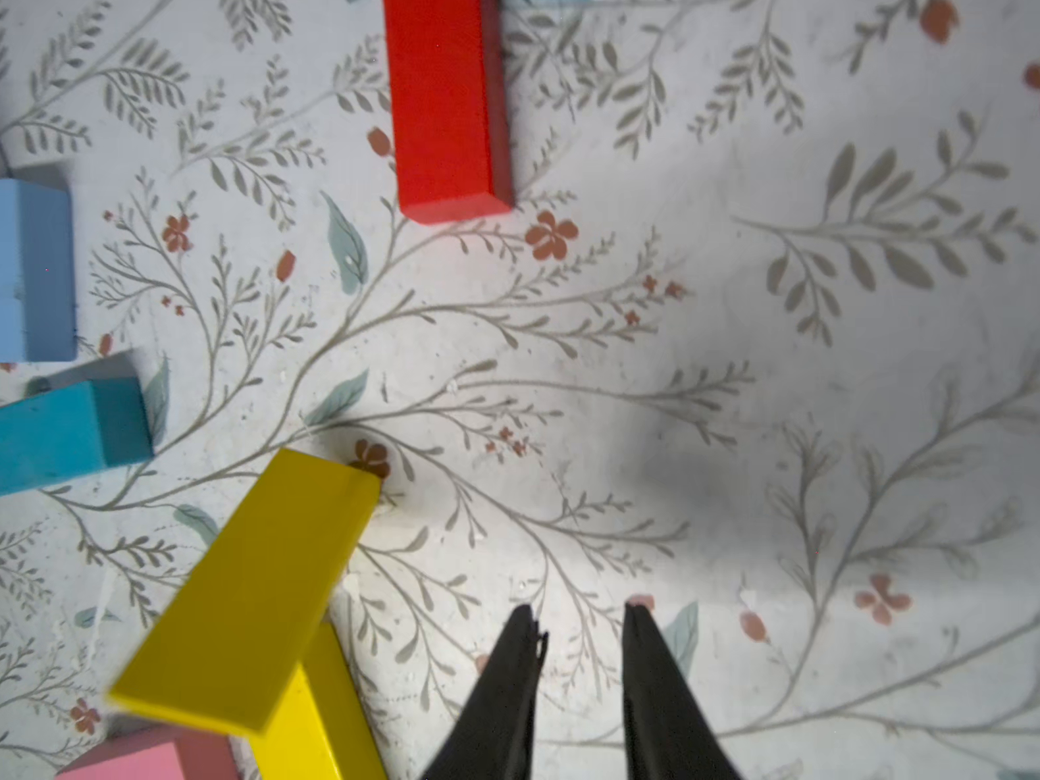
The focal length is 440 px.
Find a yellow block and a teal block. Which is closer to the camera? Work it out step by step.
Yellow block: pixel (218, 657), depth ≈ 9.8 cm
Teal block: pixel (70, 432), depth ≈ 15.2 cm
Comparison: 9.8 < 15.2
Answer: yellow block
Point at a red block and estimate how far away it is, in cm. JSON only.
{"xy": [451, 133], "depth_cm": 12.0}
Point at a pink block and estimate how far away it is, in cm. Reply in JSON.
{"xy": [162, 754], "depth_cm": 14.9}
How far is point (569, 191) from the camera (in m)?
0.13
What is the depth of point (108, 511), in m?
0.17
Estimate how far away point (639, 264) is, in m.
0.12
